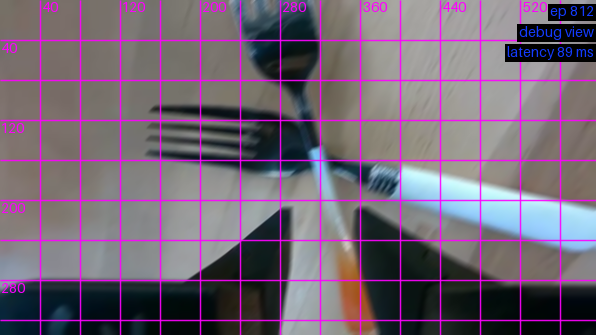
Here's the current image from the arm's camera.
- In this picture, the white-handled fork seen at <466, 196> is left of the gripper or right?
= right
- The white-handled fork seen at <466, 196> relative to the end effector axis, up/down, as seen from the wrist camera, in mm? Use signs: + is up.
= +7
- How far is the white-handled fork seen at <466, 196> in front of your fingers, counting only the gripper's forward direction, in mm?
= 7
